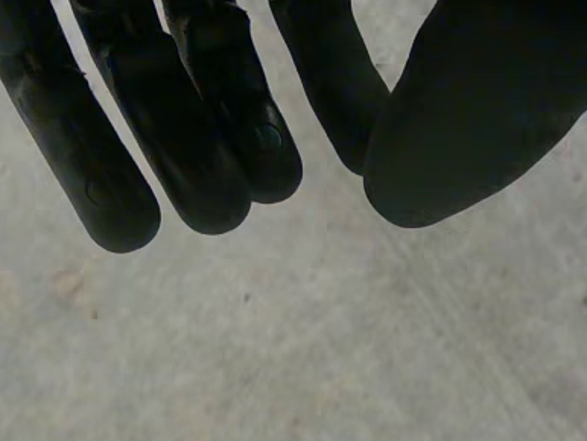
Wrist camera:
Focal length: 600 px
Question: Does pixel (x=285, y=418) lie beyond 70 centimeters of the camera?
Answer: no

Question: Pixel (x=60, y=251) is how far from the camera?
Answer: It's about 48.8 centimeters away.

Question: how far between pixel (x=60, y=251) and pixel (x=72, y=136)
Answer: They're about 39.5 centimeters apart.

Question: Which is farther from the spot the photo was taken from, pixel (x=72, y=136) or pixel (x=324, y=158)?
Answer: That would be pixel (x=324, y=158).

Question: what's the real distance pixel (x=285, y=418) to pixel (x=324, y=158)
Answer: Just about 21.9 centimeters.

